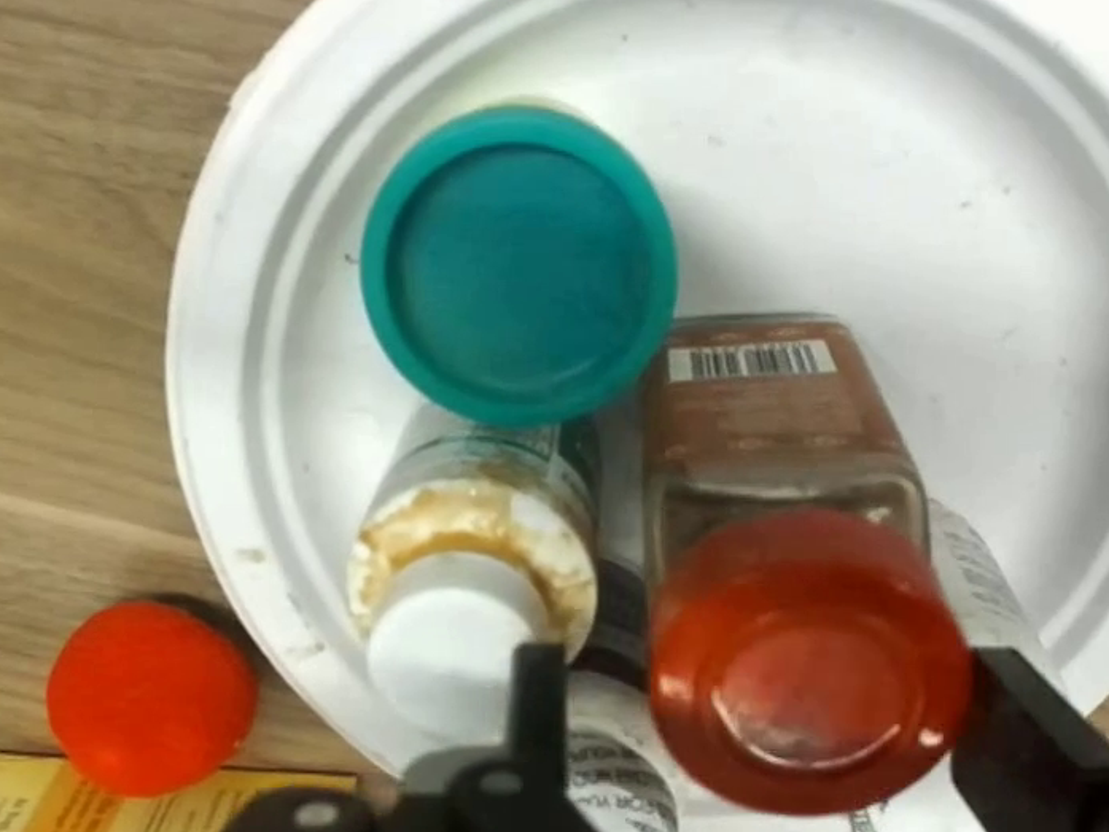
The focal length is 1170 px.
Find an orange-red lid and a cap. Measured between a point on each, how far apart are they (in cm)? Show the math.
Orange-red lid: at (813, 662), depth ≈ 15.4 cm
Cap: at (517, 264), depth ≈ 18.8 cm
Offset across the image ≈ 7.3 cm
Depth offset = 18.8 − 15.4 = 3.4 cm
Total distance = √(offset across the image² + depth offset²) = √(7.3² + 3.4²) = 8.1 cm
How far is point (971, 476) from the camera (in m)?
0.257
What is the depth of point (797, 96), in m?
0.220
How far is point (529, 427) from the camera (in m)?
0.204
